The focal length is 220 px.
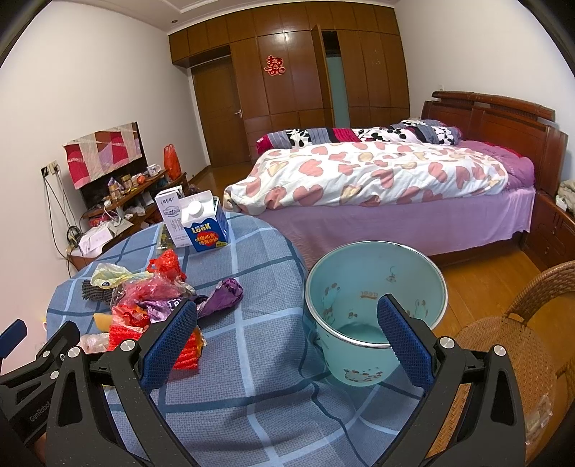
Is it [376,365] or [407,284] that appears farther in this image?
[407,284]

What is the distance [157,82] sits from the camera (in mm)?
2138

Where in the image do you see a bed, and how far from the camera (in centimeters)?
(377, 180), 79.4 centimeters

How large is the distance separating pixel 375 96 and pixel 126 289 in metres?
3.719

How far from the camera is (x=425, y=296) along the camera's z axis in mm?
322

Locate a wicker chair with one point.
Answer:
[521,330]

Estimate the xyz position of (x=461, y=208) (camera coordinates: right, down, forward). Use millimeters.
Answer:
(831, -129, 795)

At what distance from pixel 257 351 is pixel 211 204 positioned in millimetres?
279

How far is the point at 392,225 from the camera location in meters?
0.853

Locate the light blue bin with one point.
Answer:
(373, 305)

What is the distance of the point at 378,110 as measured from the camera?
112.52 inches

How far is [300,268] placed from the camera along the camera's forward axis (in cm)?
34.6

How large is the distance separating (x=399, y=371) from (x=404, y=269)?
0.217 meters

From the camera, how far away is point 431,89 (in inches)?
80.31

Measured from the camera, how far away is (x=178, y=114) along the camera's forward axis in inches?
111.17

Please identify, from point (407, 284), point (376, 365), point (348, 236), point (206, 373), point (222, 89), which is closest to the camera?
point (206, 373)

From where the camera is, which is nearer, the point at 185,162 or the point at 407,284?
the point at 407,284

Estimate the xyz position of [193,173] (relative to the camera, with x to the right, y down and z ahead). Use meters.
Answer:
(-1.520, -1.038, 3.378)

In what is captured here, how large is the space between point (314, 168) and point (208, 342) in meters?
0.771

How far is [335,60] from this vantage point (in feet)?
8.481
